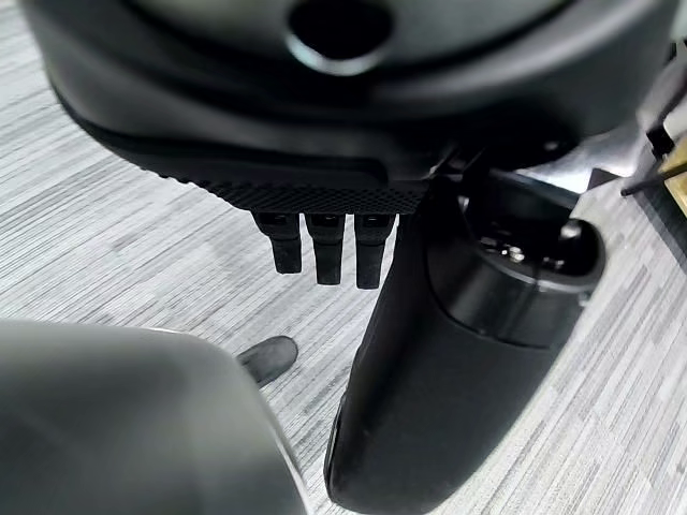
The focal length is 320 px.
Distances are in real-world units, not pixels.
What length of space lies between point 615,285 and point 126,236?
113.1 cm

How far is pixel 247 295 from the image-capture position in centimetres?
59.0

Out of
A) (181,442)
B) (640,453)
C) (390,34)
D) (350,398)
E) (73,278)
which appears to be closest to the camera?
(390,34)

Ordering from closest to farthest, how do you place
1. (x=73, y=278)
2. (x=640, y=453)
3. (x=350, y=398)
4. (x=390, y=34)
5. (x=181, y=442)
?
(x=390, y=34) → (x=350, y=398) → (x=181, y=442) → (x=73, y=278) → (x=640, y=453)

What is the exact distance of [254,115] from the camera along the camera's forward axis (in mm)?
51

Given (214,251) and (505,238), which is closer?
(505,238)

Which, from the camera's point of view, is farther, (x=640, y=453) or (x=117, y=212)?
(x=640, y=453)

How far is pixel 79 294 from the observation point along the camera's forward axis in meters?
0.523

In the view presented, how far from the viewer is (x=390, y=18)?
0.135 ft

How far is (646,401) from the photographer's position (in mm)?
845

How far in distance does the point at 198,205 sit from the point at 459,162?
0.631m

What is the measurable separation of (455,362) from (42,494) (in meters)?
0.125

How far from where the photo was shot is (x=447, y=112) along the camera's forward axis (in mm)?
50

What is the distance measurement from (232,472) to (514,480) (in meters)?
0.702

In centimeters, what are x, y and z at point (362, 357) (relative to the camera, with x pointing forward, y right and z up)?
(8.8, 0.1, -2.4)

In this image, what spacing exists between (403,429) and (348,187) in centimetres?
6.0

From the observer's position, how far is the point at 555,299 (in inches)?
2.14

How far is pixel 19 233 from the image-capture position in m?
0.515

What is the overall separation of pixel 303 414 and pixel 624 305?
34.46 inches

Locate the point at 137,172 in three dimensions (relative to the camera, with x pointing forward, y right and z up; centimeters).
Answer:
(58.2, -39.7, 17.5)

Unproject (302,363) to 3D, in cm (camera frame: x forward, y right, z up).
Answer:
(57.2, -10.1, -16.4)

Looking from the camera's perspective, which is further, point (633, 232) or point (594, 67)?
point (633, 232)

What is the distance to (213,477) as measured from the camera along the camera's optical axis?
0.412 ft
